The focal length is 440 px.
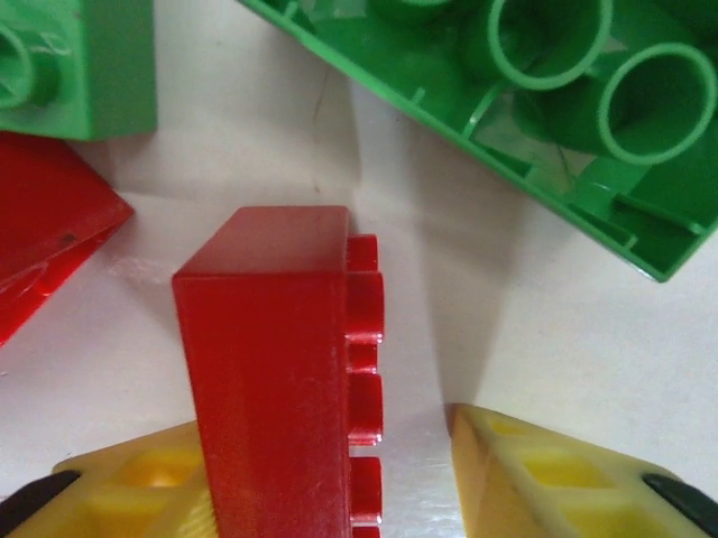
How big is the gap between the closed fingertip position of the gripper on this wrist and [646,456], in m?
0.063

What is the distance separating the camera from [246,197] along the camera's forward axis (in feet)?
0.248

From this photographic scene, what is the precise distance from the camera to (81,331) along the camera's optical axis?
8.5 centimetres

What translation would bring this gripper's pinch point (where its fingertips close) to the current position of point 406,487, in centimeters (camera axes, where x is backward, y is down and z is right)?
(-0.5, 1.6, 1.0)

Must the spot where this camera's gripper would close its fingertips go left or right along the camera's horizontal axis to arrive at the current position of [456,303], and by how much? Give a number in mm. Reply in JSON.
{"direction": "right", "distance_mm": 17}

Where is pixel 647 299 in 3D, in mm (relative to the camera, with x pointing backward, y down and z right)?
(-82, 6, 55)

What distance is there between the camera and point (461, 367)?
88 mm

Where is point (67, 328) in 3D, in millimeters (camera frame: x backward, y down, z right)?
(-85, 12, -56)

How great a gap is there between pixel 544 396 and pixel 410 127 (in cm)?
6.1

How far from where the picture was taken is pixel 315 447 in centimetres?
5.7

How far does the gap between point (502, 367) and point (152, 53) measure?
82 mm

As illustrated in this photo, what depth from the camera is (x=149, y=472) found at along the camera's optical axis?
0.233ft

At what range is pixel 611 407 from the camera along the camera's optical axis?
3.58 inches

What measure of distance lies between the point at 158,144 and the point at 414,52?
4.3cm

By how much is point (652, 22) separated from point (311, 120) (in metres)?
0.051

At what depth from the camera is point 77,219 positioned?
64 mm

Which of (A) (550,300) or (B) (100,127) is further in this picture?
(A) (550,300)

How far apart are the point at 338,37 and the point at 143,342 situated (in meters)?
0.066

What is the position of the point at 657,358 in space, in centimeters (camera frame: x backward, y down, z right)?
(-8.7, 1.8, 6.0)

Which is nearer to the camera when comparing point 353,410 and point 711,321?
point 353,410

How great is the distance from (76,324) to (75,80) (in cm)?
5.2

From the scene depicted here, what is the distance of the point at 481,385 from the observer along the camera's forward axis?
8.9 cm

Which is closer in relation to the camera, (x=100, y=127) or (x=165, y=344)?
(x=100, y=127)

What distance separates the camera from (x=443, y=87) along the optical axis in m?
0.067
